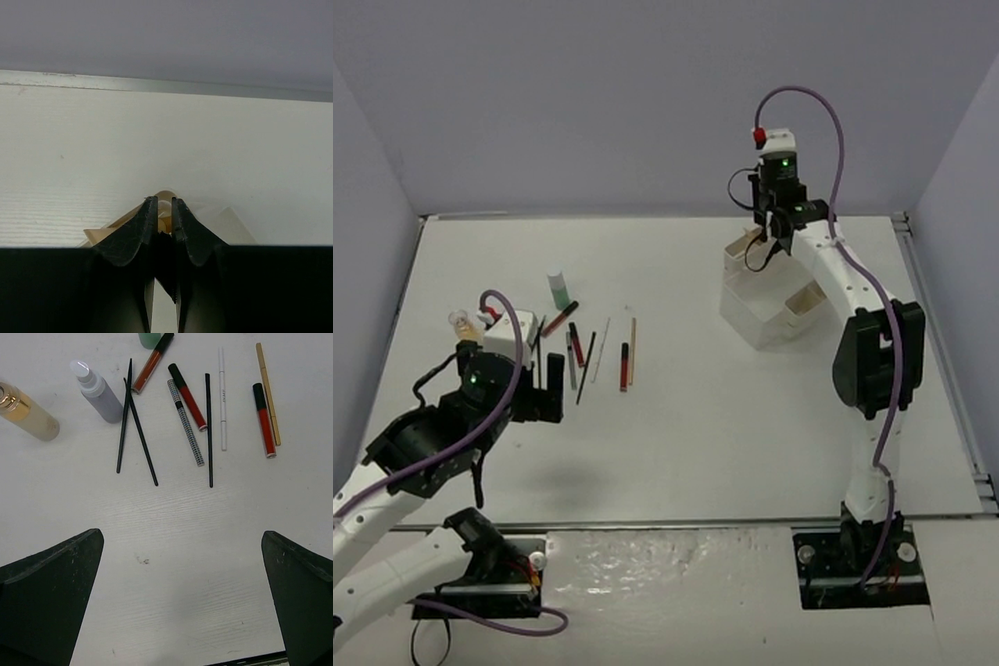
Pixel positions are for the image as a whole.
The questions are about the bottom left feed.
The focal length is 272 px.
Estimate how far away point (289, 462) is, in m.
0.361
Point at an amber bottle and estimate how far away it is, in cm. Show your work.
Location: (21, 409)
Opposite edges: (4, 418), (22, 392)
Size in the image = √((22 - 4)² + (418 - 392)²) = 32 px
True size ≈ 3.5 cm
Distance = focal length × true size / size in the image = 272 × 3.5 / 32 = 29.8 cm
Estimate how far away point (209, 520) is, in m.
0.353
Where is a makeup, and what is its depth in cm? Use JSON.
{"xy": [190, 400], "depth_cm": 36.6}
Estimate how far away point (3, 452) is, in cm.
37.1
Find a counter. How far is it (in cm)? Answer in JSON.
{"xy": [181, 512], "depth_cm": 35.5}
